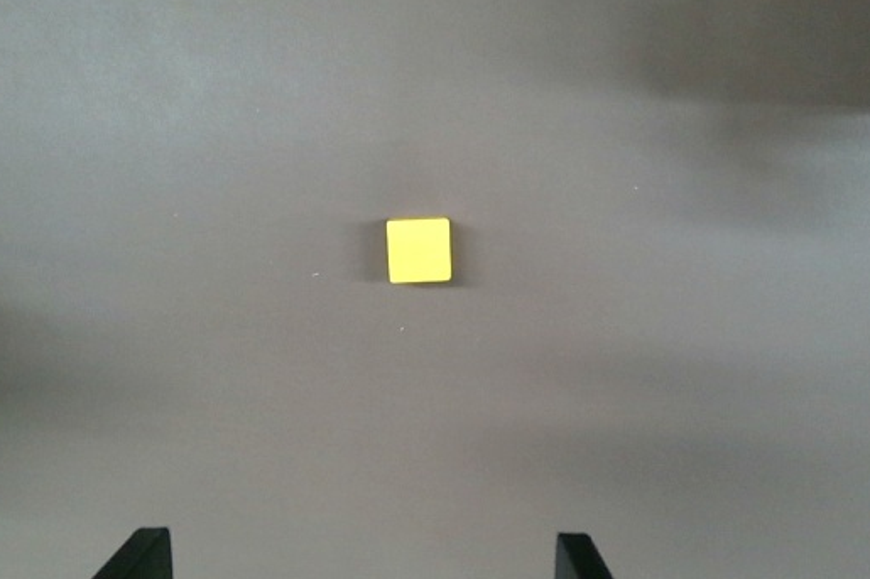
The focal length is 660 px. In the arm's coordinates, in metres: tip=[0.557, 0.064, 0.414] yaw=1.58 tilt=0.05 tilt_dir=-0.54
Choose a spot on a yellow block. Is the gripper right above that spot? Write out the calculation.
Yellow block: at (418, 242)
Going straight down, the gripper lands at: (409, 302)
Offset right in the picture ≈ 0.009 m
Offset up in the picture ≈ 0.056 m
Picture right, in the arm's axes = (cos(yaw), sin(yaw)) = (cos(1.58), sin(1.58)) = (-0.009, 1.000)
Picture up, in the arm's axes = (-sin(yaw), cos(yaw)) = (-1.000, -0.009)
Move = offset right × picture right + offset up × picture up = 0.009 × (-0.009, 1.000) + 0.056 × (-1.000, -0.009) = (-0.056, 0.008) m
New position = tip + move = (0.557, 0.064) + (-0.056, 0.008) = (0.501, 0.072) m
Distance to move = √((-0.056)² + 0.008²) = 0.057 m
Lined up (within 0.02 m)? 0.057 ≥ 0.02, so no
